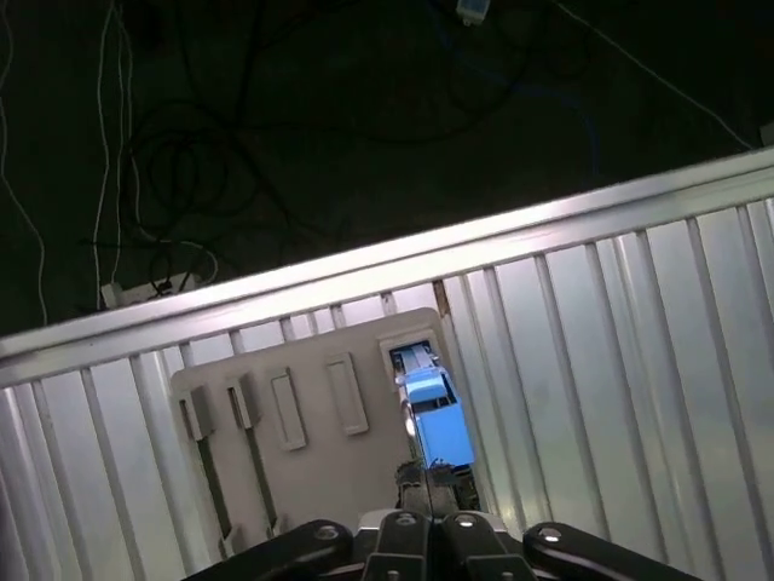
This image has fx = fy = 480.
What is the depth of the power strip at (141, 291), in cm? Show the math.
Actual size ~ 23.3 cm
Edge pixels: (103, 297), (199, 284)
Size in the image = sqrt((199 - 103)**2 + (297 - 284)**2) = 97 px
Distance from the camera = focal length * actual size / size in the image = 480 * 23.3 / 97 = 115.3 cm
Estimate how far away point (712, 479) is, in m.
0.366
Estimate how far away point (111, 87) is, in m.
1.190
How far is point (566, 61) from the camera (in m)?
1.184
